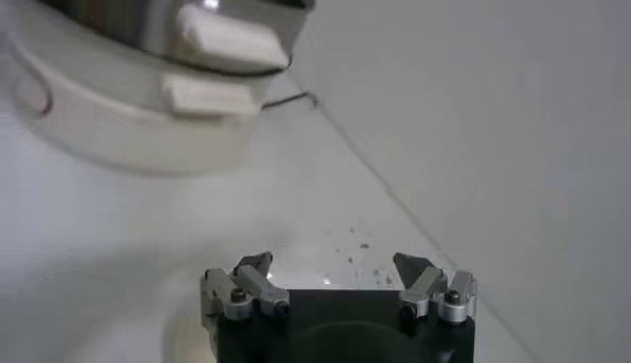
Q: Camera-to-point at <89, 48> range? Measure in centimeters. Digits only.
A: 25.8
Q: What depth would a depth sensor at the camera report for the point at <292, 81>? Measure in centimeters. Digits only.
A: 73.6
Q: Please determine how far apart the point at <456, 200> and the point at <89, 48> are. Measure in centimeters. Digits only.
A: 49.6
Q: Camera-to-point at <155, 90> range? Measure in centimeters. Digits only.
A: 28.7
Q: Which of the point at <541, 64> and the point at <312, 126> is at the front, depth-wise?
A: point at <541, 64>
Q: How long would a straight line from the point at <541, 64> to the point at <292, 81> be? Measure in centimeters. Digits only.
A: 48.3
